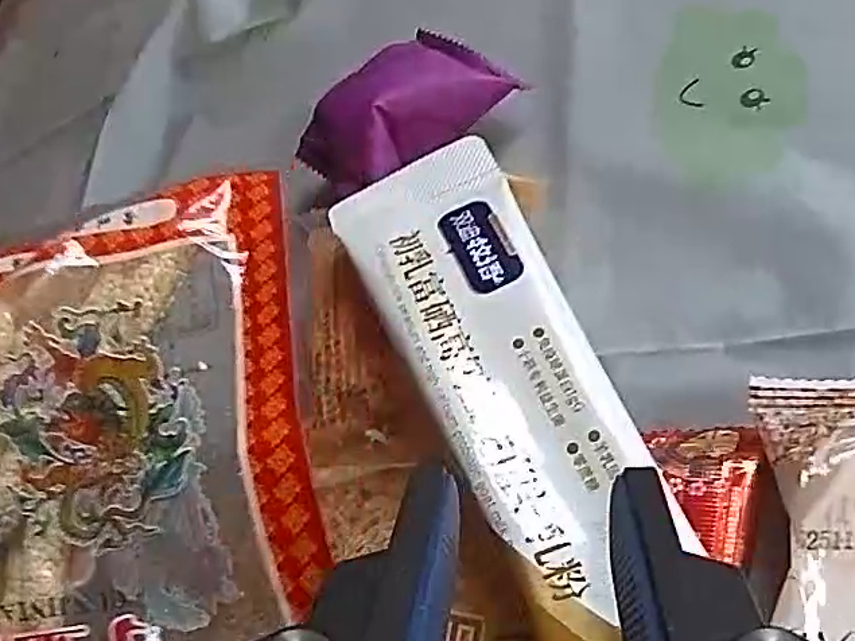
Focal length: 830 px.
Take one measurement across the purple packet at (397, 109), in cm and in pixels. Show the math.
Real span ≈ 6.3 cm
Edges: (316, 171), (475, 51)
Apparent span = sqrt((475 - 316)^2 + (171 - 51)^2) = 199 px
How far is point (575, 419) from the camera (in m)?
0.16
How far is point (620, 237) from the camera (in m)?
0.22
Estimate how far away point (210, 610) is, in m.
0.15
